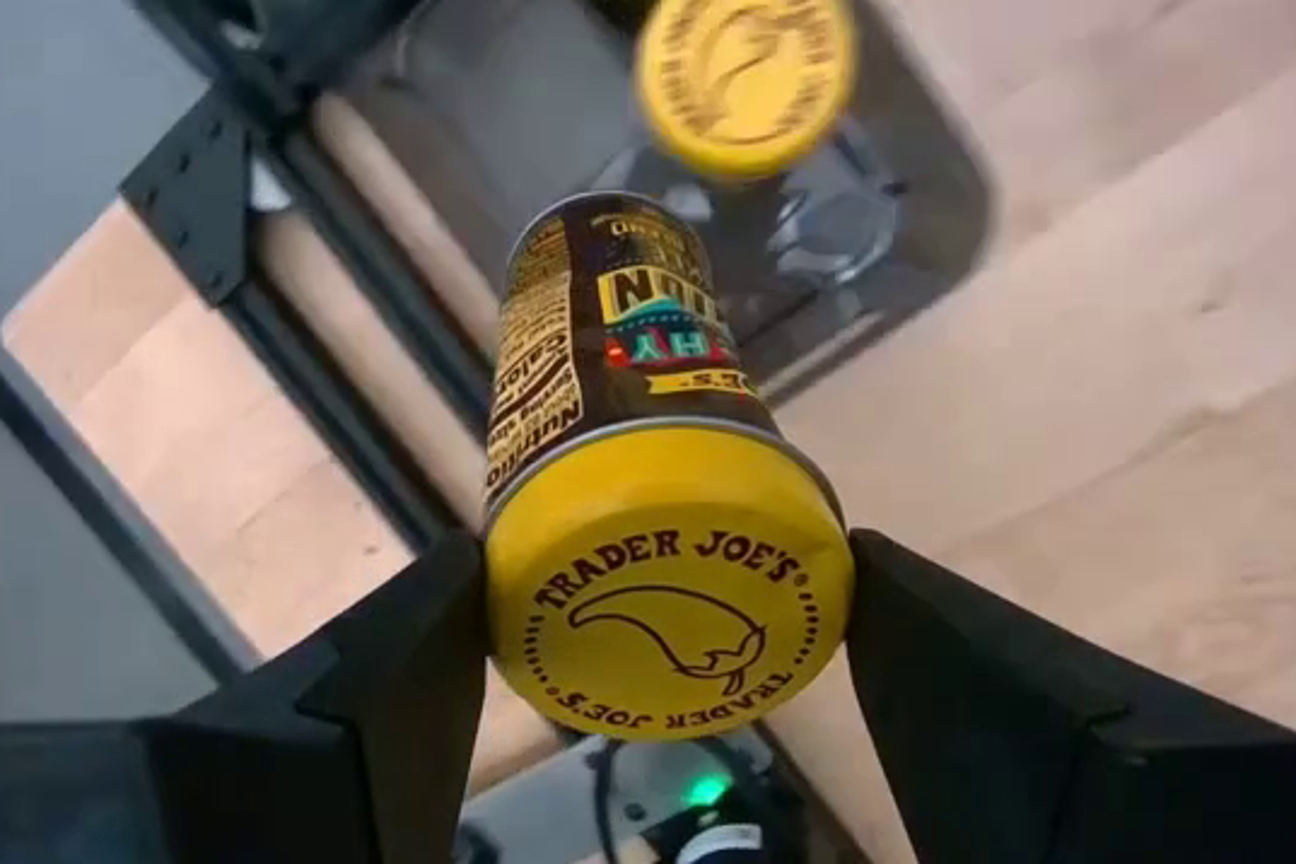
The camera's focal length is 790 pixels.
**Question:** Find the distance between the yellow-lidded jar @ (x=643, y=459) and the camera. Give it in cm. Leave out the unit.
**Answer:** 8.5

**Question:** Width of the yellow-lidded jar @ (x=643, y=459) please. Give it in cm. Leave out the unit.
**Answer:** 4.0

